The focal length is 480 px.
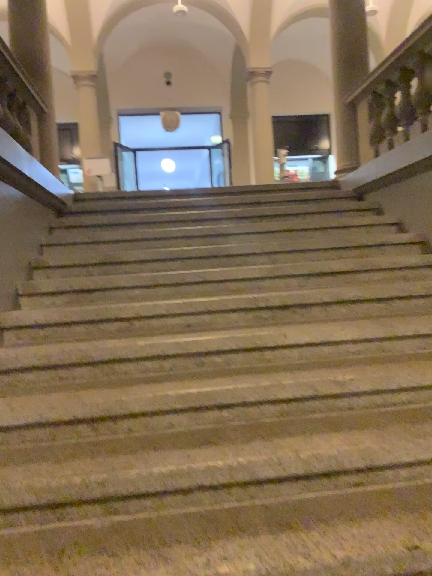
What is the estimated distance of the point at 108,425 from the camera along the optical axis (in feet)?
6.01

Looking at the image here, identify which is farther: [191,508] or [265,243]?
[265,243]

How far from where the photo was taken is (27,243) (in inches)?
120

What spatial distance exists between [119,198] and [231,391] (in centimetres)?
288

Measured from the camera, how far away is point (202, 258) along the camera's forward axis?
10.3ft

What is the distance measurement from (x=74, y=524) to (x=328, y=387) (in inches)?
42.4

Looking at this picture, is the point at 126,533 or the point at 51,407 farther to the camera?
the point at 51,407

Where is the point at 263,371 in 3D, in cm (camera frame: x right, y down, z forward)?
(21, 39, 206)

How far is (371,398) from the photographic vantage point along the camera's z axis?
77.3 inches

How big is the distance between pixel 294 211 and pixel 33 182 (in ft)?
6.44

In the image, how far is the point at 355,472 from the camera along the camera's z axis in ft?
5.41

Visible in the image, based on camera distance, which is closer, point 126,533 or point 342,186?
point 126,533

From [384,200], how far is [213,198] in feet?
4.63

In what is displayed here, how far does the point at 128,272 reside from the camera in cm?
297

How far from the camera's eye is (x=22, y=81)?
3910 mm

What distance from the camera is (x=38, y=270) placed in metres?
2.94

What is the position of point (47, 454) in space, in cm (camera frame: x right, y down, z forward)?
(-58, 60, 166)

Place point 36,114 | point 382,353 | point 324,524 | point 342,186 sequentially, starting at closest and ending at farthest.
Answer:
point 324,524 → point 382,353 → point 342,186 → point 36,114

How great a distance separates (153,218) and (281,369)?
6.93ft

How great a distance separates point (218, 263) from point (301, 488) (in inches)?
67.1

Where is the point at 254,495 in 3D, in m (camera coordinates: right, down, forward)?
(0.13, 0.70, 1.57)

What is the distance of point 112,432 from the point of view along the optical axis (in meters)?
1.79

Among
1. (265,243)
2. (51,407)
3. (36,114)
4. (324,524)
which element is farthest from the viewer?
(36,114)
